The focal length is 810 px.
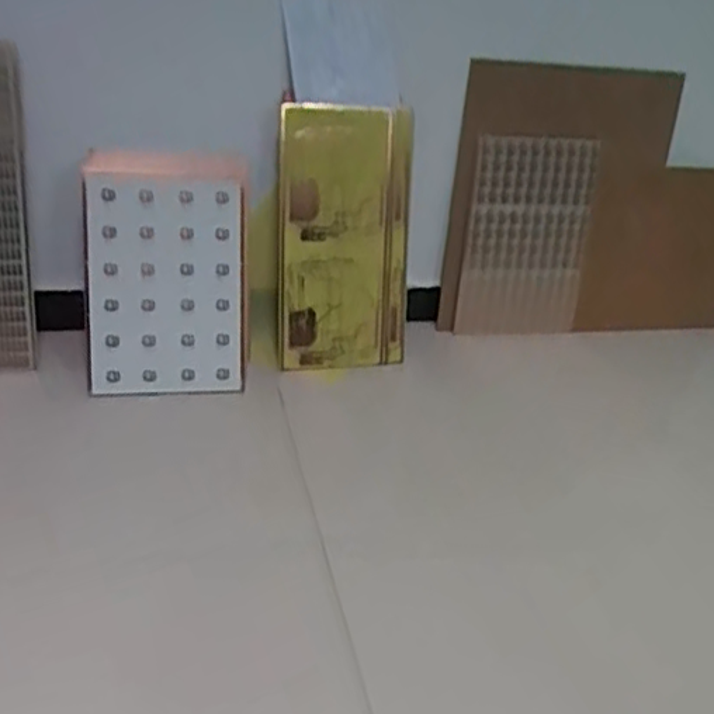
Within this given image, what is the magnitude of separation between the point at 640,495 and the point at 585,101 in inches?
34.26

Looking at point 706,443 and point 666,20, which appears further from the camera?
point 706,443

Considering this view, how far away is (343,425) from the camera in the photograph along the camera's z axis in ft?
5.912

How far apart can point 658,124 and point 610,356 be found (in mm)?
529

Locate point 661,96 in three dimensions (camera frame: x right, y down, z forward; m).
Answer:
(0.655, -0.561, 1.737)

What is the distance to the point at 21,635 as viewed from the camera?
60.73 inches

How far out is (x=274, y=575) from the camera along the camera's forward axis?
143.4cm

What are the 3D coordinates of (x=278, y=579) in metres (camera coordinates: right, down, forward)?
(-0.137, 0.392, 1.433)

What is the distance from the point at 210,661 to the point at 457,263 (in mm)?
960

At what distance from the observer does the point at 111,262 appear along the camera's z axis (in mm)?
1487

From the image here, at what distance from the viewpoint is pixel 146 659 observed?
1.424m

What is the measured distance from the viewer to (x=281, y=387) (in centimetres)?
165.2

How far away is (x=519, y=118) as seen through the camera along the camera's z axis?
1.700 metres

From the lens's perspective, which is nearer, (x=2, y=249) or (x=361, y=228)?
(x=2, y=249)

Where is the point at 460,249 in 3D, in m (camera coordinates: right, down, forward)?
(0.230, -0.240, 1.805)

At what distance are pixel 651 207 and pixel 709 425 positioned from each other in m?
0.521

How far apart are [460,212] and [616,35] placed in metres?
0.472

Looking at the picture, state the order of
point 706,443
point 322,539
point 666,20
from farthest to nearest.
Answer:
point 706,443, point 666,20, point 322,539

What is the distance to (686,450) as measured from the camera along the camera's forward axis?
1.835 metres

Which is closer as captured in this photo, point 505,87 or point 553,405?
point 505,87

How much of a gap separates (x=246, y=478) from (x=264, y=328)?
1.283ft

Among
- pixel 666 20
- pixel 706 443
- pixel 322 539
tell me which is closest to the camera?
pixel 322 539

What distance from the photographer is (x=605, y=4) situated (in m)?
1.600
